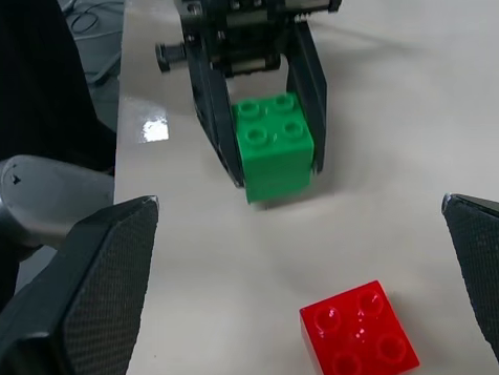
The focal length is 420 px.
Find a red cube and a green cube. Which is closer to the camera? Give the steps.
Red cube: pixel (359, 339), depth ≈ 13.3 cm
Green cube: pixel (274, 144), depth ≈ 17.0 cm
Comparison: 13.3 < 17.0
Closer to the camera: red cube
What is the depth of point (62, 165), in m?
0.419
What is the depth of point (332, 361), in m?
0.129
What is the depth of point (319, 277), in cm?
18.1
